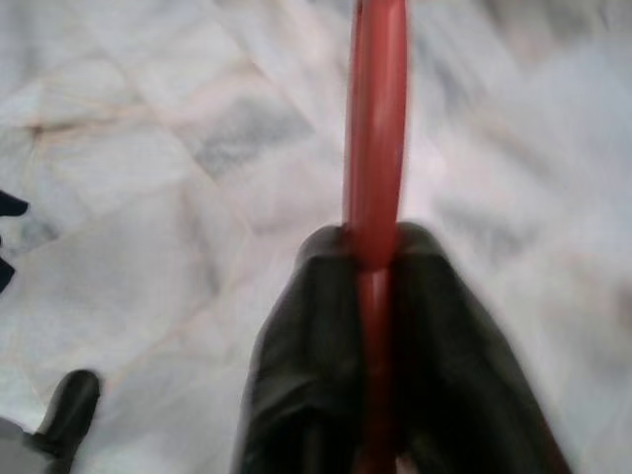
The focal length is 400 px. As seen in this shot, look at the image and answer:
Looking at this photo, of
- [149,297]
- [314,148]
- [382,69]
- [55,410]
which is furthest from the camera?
[314,148]

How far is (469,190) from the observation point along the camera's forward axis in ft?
2.72

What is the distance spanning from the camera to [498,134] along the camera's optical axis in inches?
33.99

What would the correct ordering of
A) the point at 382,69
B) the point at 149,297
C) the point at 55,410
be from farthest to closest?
the point at 149,297 → the point at 55,410 → the point at 382,69

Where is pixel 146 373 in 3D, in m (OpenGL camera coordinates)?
(-0.295, -0.247, -0.692)

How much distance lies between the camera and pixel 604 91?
2.954 feet

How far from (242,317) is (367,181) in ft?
2.27

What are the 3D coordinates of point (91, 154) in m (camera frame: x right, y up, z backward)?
(-0.482, 0.167, -0.853)

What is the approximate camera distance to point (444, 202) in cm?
81.9

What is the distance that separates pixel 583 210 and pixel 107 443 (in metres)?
1.00

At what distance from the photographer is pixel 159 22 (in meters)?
0.96

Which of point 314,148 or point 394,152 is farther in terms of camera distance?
point 314,148

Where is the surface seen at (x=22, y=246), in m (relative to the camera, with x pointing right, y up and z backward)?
(-0.577, -0.028, -0.780)

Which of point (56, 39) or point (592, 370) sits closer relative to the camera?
point (592, 370)

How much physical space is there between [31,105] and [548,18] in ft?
4.02

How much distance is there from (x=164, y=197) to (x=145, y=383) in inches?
14.10

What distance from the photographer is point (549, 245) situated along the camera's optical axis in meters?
0.81

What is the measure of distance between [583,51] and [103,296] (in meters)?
1.17

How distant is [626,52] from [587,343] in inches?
26.87

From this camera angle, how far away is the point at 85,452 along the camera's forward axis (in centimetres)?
65.2

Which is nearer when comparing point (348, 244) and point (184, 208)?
point (348, 244)

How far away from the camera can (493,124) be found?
2.853 feet

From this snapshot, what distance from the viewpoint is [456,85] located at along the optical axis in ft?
2.94
